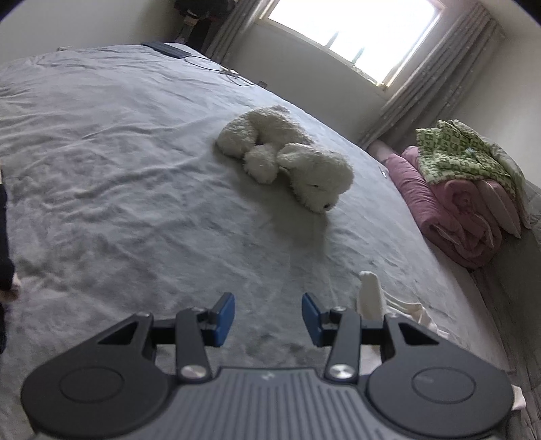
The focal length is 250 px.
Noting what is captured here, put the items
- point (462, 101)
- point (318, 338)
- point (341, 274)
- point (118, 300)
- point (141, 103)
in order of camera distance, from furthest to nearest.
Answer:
point (462, 101) > point (141, 103) > point (341, 274) > point (118, 300) > point (318, 338)

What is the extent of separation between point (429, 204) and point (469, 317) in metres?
0.482

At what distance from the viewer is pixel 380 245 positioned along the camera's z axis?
55.0 centimetres

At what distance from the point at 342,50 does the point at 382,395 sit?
8.821 feet

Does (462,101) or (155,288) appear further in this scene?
(462,101)

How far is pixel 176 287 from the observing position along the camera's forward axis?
22.8 centimetres

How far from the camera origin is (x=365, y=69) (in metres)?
1.945

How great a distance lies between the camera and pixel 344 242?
465 mm

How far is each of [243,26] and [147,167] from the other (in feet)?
7.214

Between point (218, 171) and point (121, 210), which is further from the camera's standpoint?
point (218, 171)

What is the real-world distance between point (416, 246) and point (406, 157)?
0.730m

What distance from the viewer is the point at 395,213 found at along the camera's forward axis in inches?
32.23

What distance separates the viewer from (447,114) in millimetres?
1774

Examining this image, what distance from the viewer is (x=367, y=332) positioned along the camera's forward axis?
0.096 meters

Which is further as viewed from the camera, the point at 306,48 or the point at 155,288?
the point at 306,48

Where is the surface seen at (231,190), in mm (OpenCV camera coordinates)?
(-56, -75, 388)

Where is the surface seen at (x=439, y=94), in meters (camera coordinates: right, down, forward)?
(1.640, -1.370, 1.706)

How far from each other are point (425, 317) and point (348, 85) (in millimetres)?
2228

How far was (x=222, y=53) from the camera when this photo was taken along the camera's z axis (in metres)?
1.810

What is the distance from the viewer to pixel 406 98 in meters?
1.762

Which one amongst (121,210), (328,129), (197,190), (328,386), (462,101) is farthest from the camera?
(462,101)

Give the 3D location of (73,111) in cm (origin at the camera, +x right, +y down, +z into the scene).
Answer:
(-34.9, -22.7, 31.0)

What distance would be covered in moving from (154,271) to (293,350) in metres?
0.163
